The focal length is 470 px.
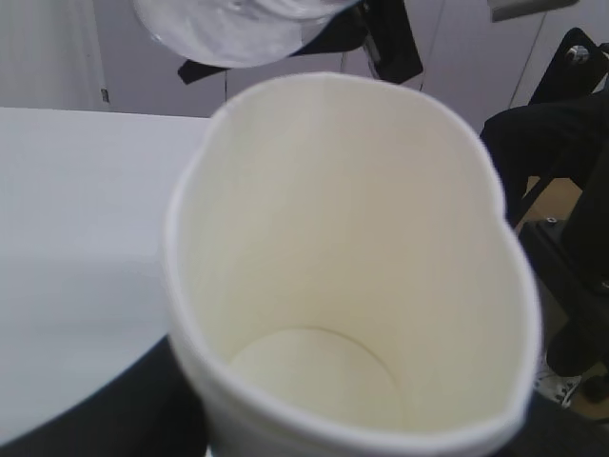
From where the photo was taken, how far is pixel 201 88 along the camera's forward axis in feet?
5.078

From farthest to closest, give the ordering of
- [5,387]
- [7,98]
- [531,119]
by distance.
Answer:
[531,119] → [7,98] → [5,387]

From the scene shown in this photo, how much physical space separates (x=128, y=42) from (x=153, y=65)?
0.307 ft

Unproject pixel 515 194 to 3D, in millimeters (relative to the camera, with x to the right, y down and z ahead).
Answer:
(552, -49, 1234)

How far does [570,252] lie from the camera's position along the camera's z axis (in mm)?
346

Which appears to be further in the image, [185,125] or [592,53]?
[592,53]

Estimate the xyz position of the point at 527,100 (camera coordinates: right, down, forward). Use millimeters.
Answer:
(819, -415, 1735)

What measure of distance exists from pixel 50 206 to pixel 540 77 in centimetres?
173.8

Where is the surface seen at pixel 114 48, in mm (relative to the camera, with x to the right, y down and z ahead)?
(-570, -496, 1416)

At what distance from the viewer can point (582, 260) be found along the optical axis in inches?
13.22

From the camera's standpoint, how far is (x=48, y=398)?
0.251 metres

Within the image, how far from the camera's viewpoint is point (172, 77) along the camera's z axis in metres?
1.509

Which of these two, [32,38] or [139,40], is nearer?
[32,38]

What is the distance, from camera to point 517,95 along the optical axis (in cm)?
173.0

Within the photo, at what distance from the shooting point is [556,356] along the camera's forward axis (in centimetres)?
110.4

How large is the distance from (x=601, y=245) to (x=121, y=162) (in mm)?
404

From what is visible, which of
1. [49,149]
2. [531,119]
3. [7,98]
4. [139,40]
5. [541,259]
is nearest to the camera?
[541,259]

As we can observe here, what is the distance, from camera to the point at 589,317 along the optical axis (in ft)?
1.026

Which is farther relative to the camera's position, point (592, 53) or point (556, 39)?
point (556, 39)

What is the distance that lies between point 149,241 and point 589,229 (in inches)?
12.55

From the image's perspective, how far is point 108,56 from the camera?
1.426 m

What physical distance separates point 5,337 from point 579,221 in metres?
0.384

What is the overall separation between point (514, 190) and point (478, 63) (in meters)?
0.616
